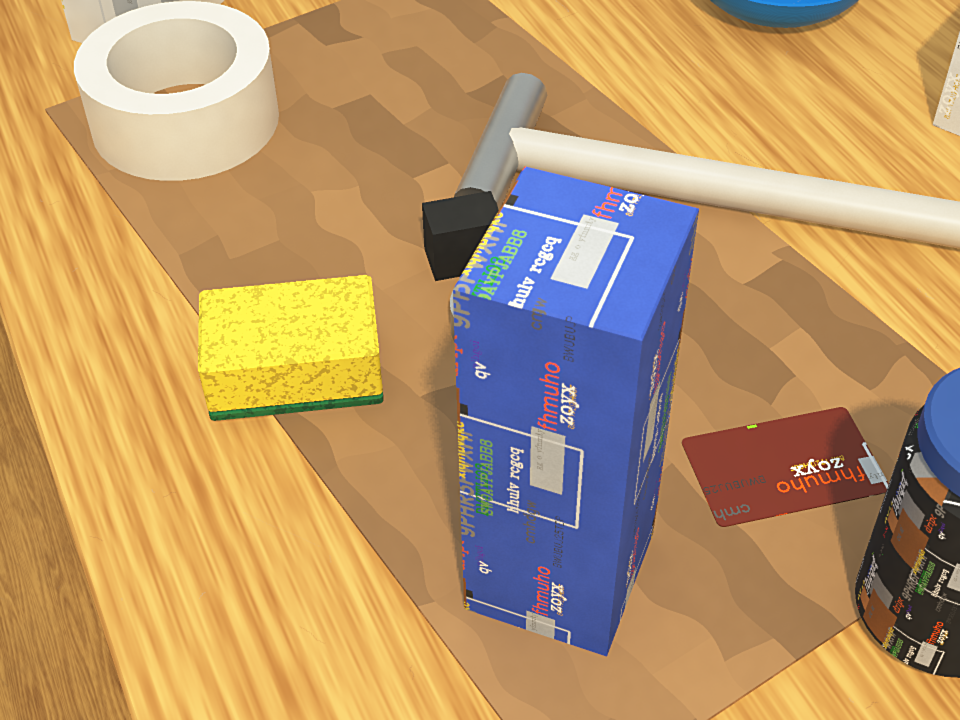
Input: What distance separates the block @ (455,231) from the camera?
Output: About 28.1 inches
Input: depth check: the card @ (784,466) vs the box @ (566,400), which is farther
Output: The card
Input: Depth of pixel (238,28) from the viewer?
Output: About 32.2 inches
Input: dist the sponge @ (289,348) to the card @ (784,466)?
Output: About 9.6 inches
